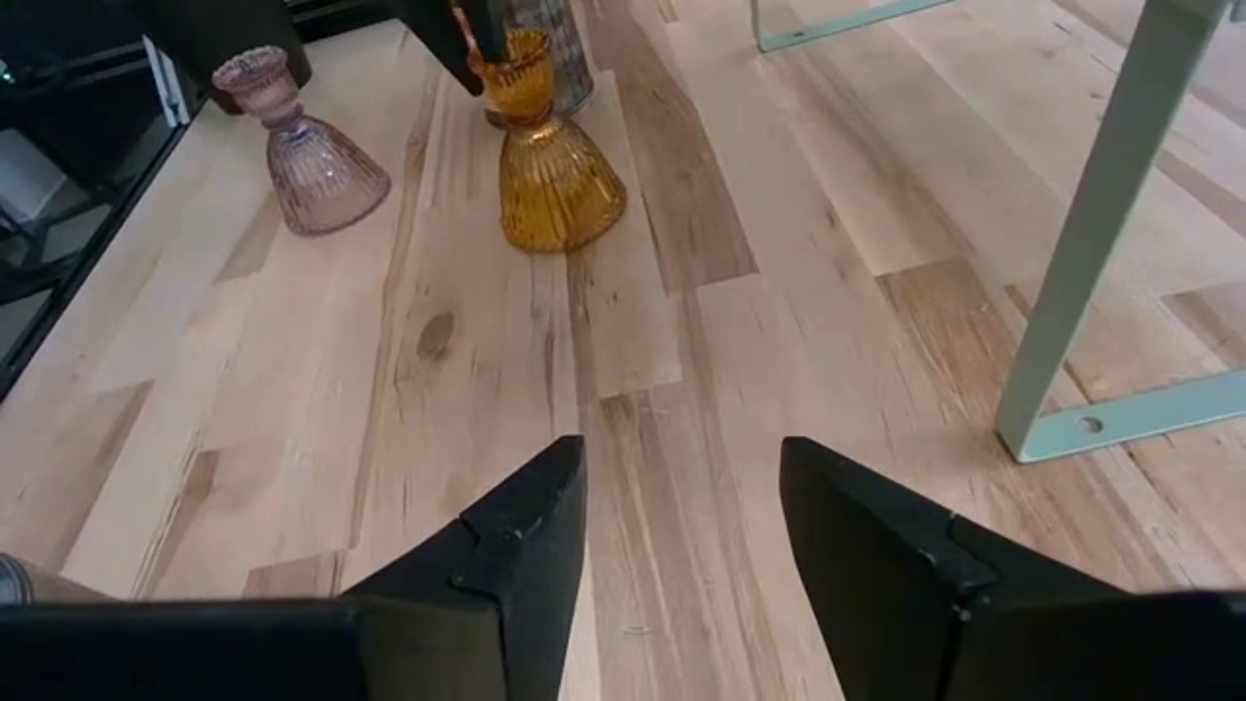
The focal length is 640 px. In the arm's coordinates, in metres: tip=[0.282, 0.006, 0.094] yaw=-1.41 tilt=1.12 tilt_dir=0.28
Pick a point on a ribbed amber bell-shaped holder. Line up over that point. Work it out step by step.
Ribbed amber bell-shaped holder: pixel (565, 193)
Going straight down, the gripper lands at: (760, 660)
Offset right in the picture ~ -0.064 m
Offset up in the picture ~ 0.208 m
Picture right, in the arm's axes = (cos(yaw), sin(yaw)) = (cos(-1.41), sin(-1.41)) = (0.160, -0.987)
Picture up, in the arm's axes = (-sin(yaw), cos(yaw)) = (0.987, 0.160)
Move = offset right * picture right + offset up * picture up = -0.064 * (0.160, -0.987) + 0.208 * (0.987, 0.160) = (0.195, 0.096) m
New position = tip + move = (0.282, 0.006) + (0.195, 0.096) = (0.477, 0.102) m
Length of the move = sqrt(0.195**2 + 0.096**2) = 0.217 m
Lined up already (within 0.02 m)? 0.217 >= 0.02, so no
